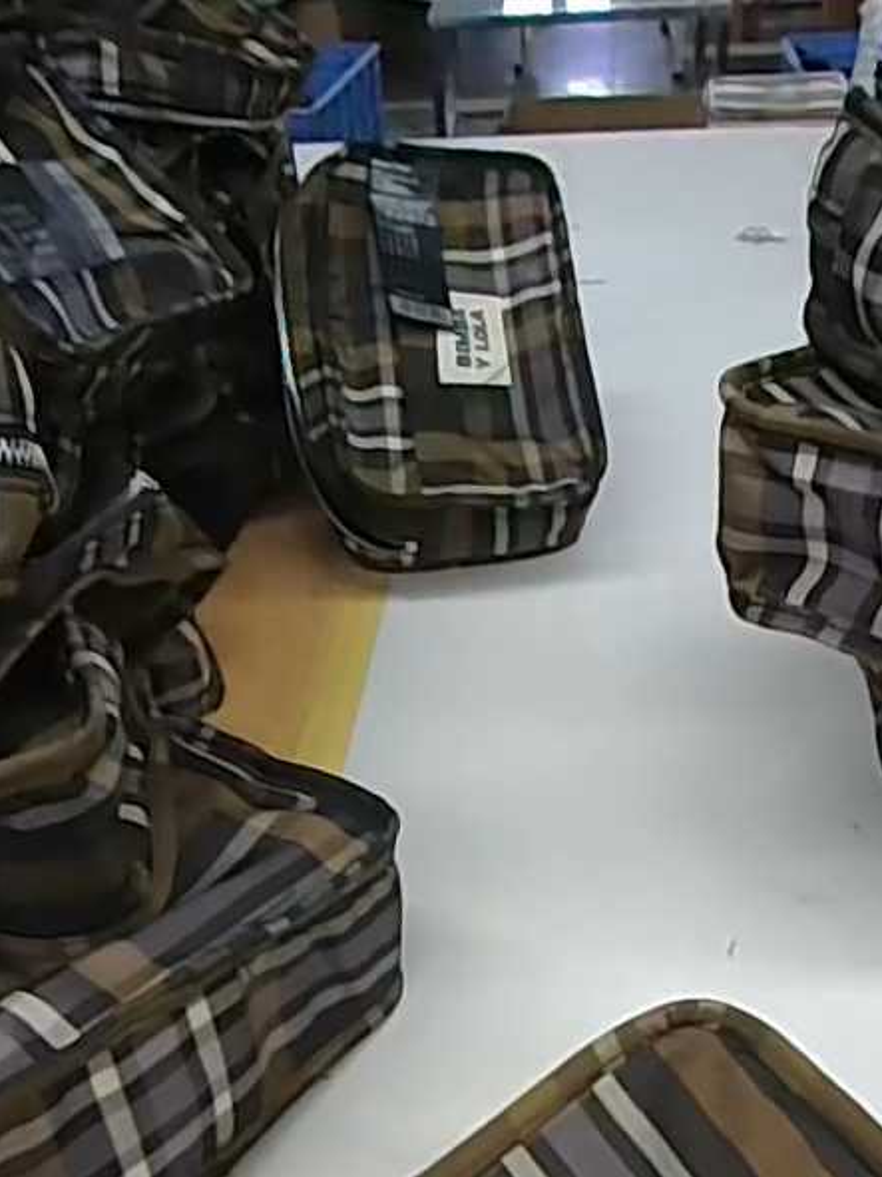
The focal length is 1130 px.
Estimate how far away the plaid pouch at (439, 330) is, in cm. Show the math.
Endpoints: (439, 144), (439, 570)
Actual size ~ 20.1 cm
Size in pixels = 570 - 144 = 426 px
Distance from the camera = focal length * actual size / size in pixels = 1130 * 20.1 / 426 = 53.3 cm
